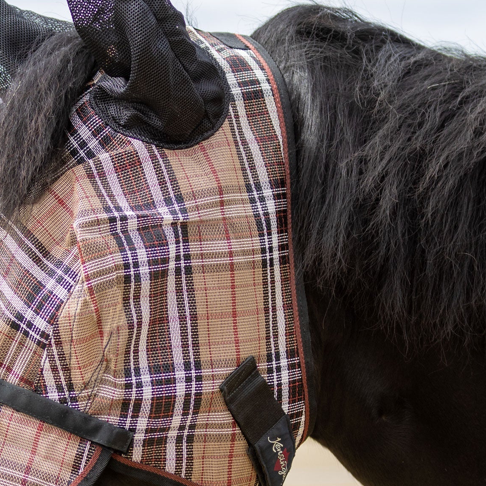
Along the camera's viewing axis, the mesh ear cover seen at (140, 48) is 108 cm out.
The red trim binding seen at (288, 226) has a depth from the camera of 114 cm.
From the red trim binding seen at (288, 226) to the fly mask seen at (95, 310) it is 19 cm.
